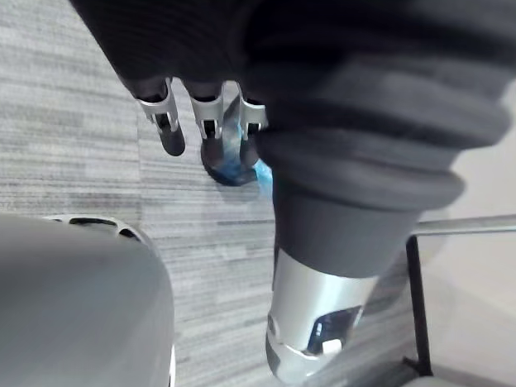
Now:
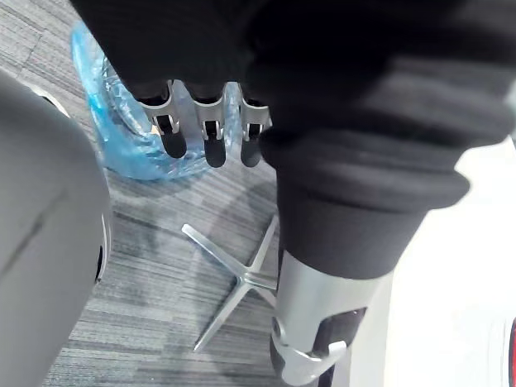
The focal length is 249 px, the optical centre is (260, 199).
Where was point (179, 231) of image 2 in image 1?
hidden
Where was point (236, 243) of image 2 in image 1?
hidden
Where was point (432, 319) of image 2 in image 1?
out of view
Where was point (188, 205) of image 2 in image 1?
hidden
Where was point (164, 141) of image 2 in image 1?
on the gripper
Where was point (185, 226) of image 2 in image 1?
hidden
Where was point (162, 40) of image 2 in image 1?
on the gripper
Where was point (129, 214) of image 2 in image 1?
[250, 219]
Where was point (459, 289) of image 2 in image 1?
out of view
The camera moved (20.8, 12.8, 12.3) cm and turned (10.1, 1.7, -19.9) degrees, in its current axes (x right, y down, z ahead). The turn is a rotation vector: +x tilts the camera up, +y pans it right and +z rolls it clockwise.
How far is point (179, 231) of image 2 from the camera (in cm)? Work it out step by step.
Same point in image 1: hidden, so can't triangulate
Estimated depth ≈ 62.5 cm
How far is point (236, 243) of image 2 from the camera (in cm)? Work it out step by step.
Same point in image 1: hidden, so can't triangulate
Estimated depth ≈ 71.6 cm
